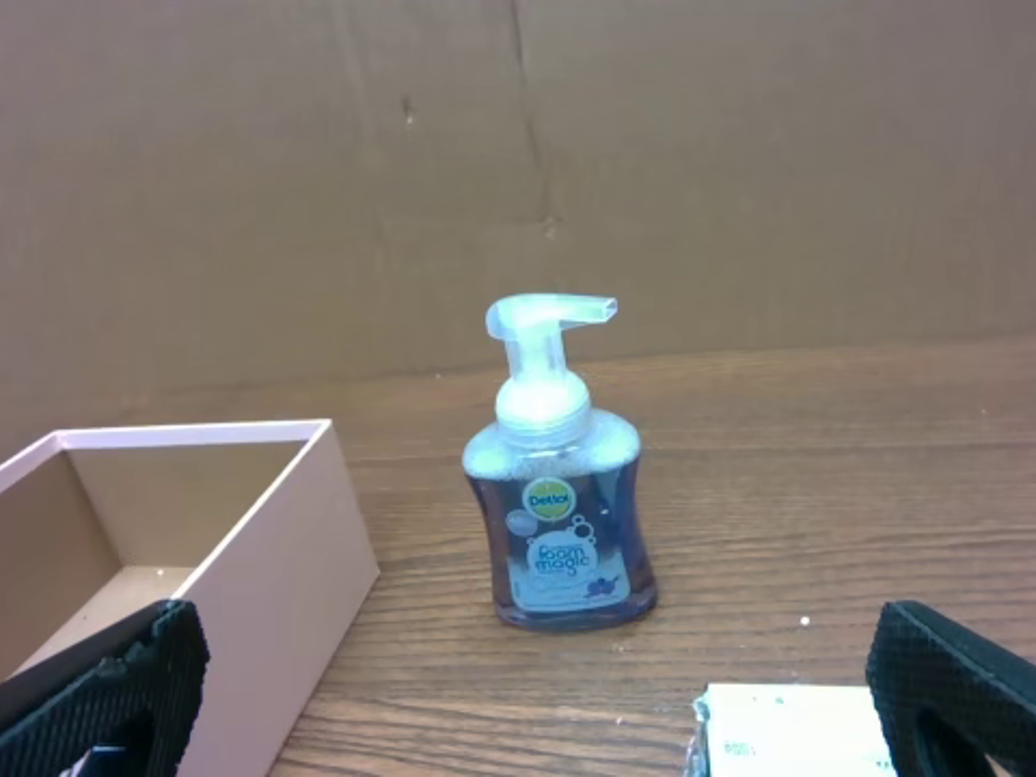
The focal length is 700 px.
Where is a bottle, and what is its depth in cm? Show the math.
Position in the image: (549, 462)
Edge pixels: (467, 471), (639, 452)
Apparent span = sqrt((639 - 467)^2 + (471 - 452)^2) = 173 px
True span ≈ 8.0 cm
Distance from the camera = focal length * true span / apparent span = 700 * 8.0 / 173 = 32.4 cm
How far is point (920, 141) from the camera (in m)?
0.516
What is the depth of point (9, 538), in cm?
38.1
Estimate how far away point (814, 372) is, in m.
0.565
